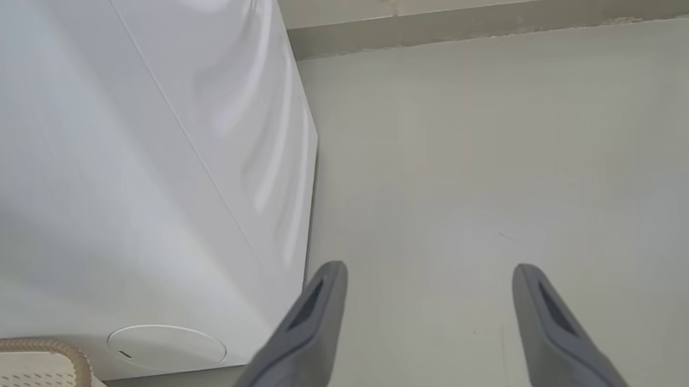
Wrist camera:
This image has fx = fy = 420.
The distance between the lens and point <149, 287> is 364 millimeters.
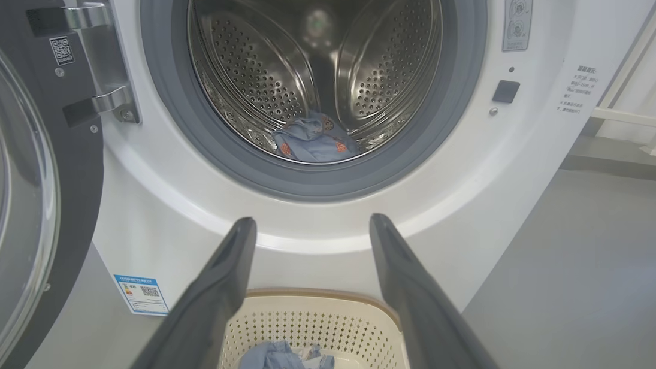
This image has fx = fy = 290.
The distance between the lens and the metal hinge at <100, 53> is 249 millimeters.
